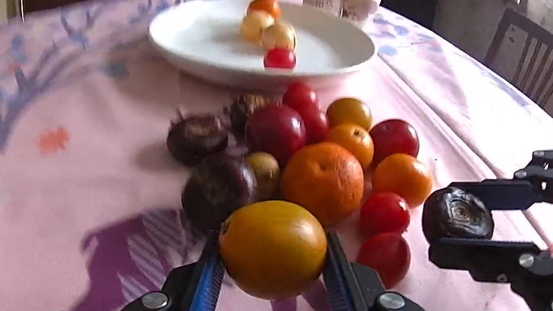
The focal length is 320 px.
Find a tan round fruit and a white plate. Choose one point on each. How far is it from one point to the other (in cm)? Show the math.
Tan round fruit: pixel (272, 245), depth ≈ 9.8 cm
White plate: pixel (197, 36), depth ≈ 36.3 cm
Difference across the image ≈ 20.1 cm
Depth difference = 36.3 - 9.8 = 26.5 cm
Total distance = sqrt(difference across the image^2 + depth difference^2) = sqrt(20.1^2 + 26.5^2) = 33.3 cm
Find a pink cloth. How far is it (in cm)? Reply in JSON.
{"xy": [23, 196], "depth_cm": 16.8}
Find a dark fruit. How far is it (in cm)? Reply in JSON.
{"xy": [452, 212], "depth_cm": 14.1}
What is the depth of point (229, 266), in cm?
10.3
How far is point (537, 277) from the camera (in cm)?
8.9
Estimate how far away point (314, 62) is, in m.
0.344
